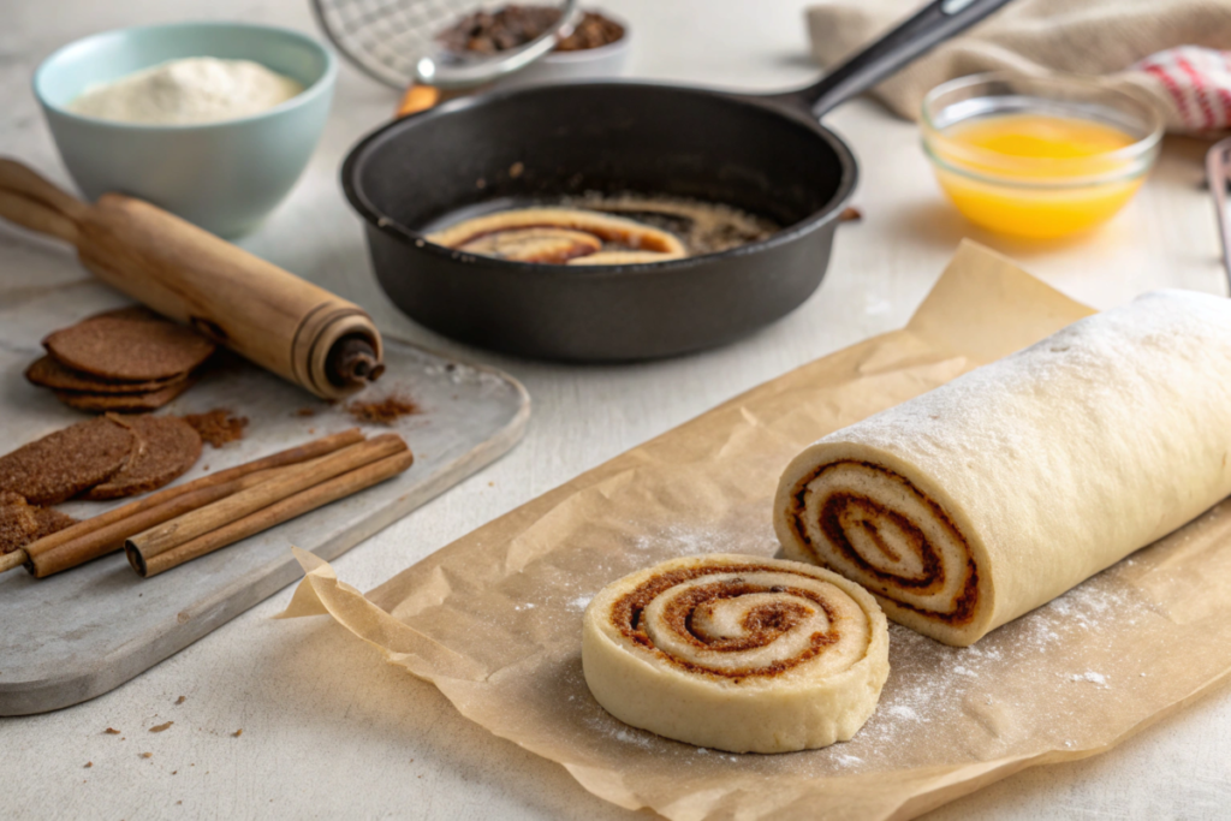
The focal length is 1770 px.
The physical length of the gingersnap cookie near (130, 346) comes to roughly 0.063 m.
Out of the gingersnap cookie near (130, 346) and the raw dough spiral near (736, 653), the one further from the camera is the gingersnap cookie.
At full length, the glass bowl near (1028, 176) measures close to 0.098 m.
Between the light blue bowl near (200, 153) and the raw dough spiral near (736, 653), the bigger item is the light blue bowl.
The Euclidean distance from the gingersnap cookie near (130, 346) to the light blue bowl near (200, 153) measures 0.098 m.
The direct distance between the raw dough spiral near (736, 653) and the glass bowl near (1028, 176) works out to 0.314 m.
